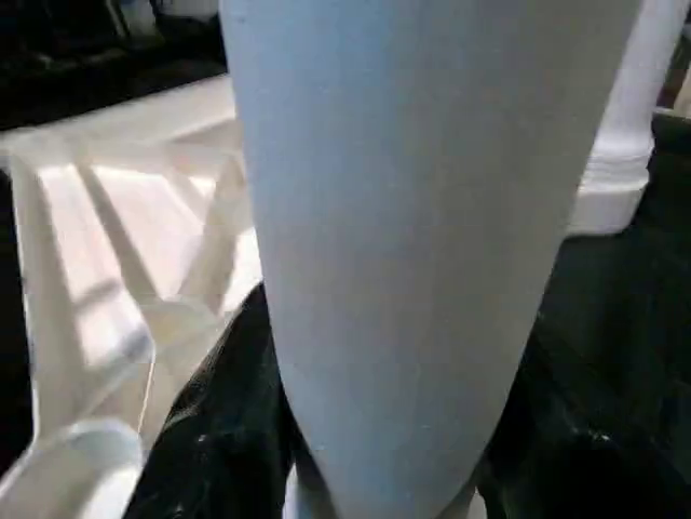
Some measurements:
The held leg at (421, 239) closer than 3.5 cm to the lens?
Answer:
No.
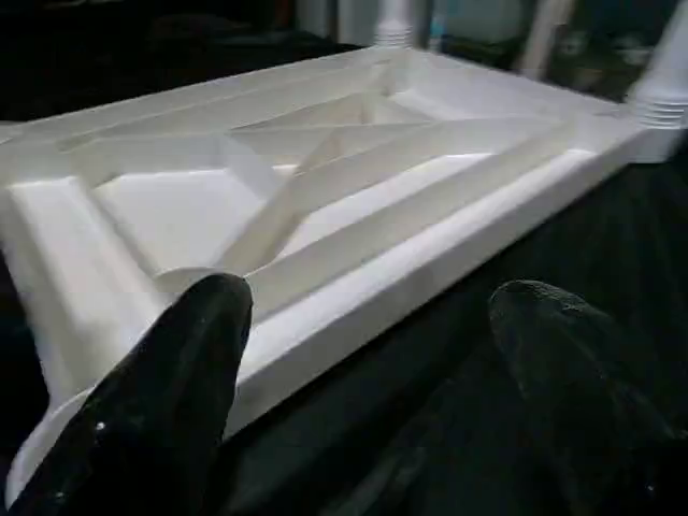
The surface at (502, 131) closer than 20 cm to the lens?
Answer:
No.
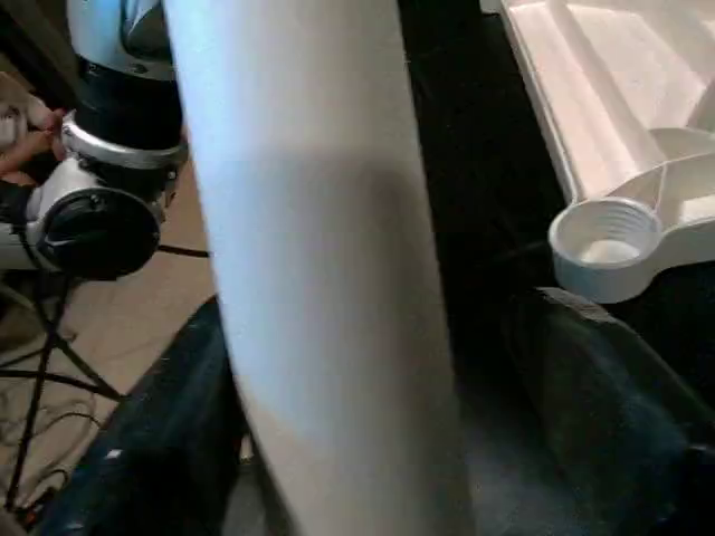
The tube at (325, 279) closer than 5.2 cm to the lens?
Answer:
No.
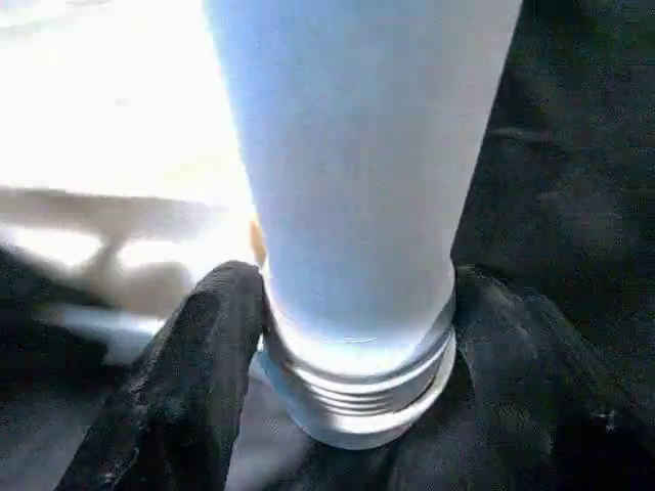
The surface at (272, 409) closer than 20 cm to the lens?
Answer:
Yes.
